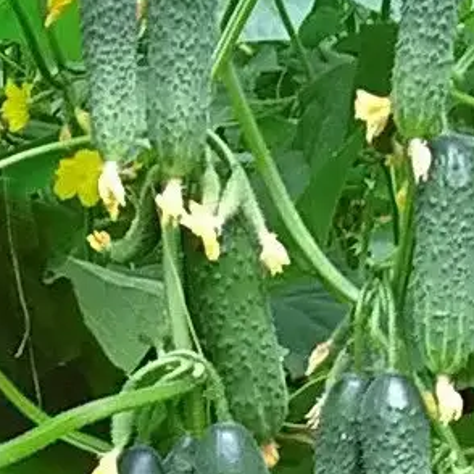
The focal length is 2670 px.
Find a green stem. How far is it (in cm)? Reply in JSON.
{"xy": [282, 194], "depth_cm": 121.1}
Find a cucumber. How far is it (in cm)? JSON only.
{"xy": [179, 47], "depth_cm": 103.2}
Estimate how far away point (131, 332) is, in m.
1.513
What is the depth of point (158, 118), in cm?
103.1
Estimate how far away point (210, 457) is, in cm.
105.9
